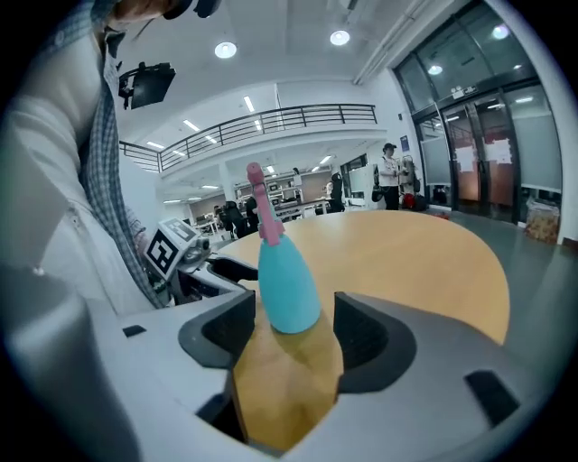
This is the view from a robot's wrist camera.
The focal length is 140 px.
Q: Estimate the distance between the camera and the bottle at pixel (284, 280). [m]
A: 0.13
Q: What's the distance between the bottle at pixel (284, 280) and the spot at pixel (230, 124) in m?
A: 4.98
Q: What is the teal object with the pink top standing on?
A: The round wooden table.
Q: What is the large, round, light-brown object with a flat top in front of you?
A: It is a round table.
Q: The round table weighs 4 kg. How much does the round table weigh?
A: 4 kg.
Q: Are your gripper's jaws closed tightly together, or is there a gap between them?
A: There is a gap between the jaws.
